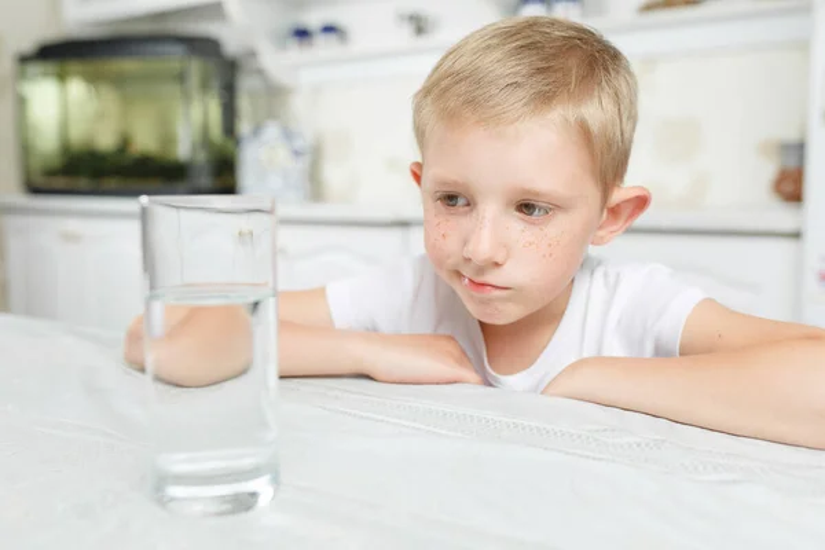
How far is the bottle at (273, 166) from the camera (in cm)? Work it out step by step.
Edges: (277, 120), (277, 201)
Actual size: about 26.1 cm
Apparent size = 201 - 120 = 81 px
Focal length: about 840 px
Distance from the camera = focal length * actual size / apparent size = 840 * 26.1 / 81 = 270.7 cm
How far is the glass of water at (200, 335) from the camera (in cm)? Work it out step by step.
Edges: (206, 194), (212, 513)
Actual size: about 15.4 cm
Apparent size = sqrt((212 - 206)^2 + (513 - 194)^2) = 319 px
Distance from the camera = focal length * actual size / apparent size = 840 * 15.4 / 319 = 40.6 cm
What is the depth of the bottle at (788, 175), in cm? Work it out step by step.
Edges: (789, 141), (787, 201)
Actual size: about 14.2 cm
Apparent size = sqrt((789 - 787)^2 + (201 - 141)^2) = 60 px
Distance from the camera = focal length * actual size / apparent size = 840 * 14.2 / 60 = 198.8 cm
